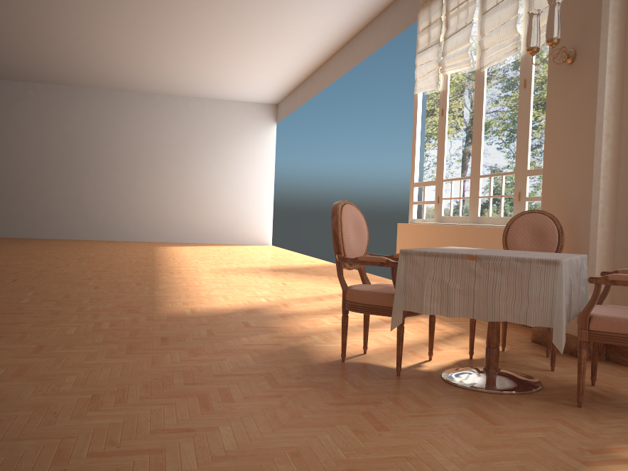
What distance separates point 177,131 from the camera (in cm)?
1725

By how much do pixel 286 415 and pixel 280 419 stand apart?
5 centimetres

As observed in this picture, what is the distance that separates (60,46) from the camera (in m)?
12.6

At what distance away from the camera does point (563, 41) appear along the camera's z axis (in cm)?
420

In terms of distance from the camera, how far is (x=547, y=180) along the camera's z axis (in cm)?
433

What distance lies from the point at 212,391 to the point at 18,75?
49.4 feet

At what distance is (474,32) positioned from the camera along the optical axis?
6495 millimetres

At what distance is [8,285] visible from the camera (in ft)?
21.3

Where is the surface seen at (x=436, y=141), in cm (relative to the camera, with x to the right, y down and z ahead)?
(143, -110, 730)

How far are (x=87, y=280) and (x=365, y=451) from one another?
5.79 m

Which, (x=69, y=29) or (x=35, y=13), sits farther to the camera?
(x=69, y=29)

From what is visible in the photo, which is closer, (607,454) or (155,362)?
(607,454)

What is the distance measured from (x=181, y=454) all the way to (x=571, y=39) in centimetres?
356

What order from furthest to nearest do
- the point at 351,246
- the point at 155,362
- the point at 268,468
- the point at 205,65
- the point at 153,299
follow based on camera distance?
the point at 205,65 > the point at 153,299 > the point at 351,246 > the point at 155,362 > the point at 268,468

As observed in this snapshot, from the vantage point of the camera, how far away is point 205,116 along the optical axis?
57.1ft

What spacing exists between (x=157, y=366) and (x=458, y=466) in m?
1.81

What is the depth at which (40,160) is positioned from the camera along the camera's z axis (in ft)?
54.0

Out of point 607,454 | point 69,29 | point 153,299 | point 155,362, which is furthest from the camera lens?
point 69,29

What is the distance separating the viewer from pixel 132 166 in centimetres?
1700

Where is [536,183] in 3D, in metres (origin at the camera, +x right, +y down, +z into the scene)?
(1.90, -0.44, 5.32)

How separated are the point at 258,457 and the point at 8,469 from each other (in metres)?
0.77

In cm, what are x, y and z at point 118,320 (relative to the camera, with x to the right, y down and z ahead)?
(-145, 63, 472)
